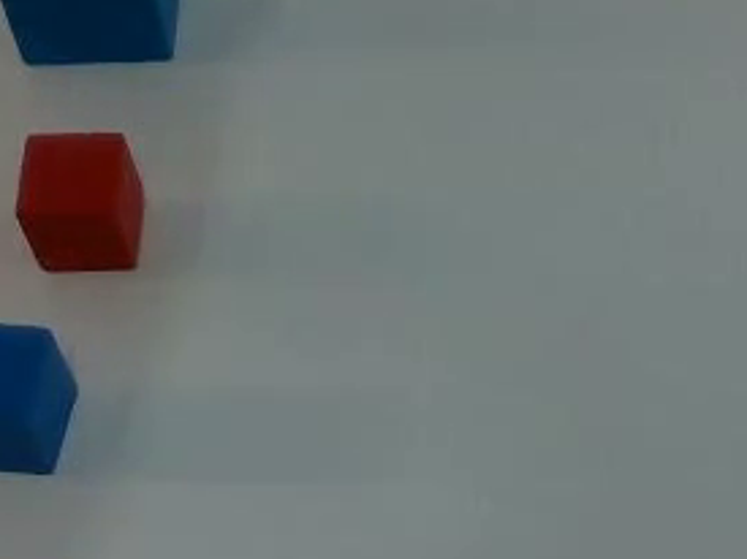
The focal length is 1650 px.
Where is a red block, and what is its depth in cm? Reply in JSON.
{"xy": [82, 202], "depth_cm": 47.8}
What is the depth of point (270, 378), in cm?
47.5
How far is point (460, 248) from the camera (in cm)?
49.5
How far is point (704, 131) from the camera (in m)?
0.511
